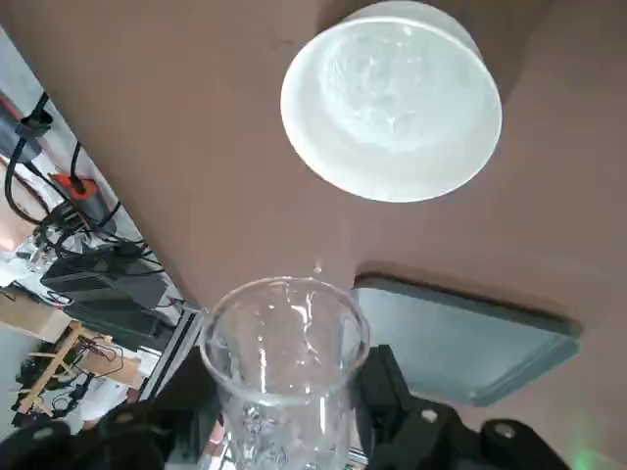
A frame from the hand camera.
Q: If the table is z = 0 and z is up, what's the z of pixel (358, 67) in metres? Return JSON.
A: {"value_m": 0.017}
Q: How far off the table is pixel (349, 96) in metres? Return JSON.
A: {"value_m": 0.016}
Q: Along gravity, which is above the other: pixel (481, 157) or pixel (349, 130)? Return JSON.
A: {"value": "pixel (481, 157)"}
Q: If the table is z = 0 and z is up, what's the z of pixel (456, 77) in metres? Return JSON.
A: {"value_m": 0.022}
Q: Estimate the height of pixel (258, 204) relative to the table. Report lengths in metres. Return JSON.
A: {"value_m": 0.000}
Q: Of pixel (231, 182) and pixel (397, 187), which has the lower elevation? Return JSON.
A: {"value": "pixel (231, 182)"}
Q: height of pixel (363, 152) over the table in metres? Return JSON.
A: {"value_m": 0.028}
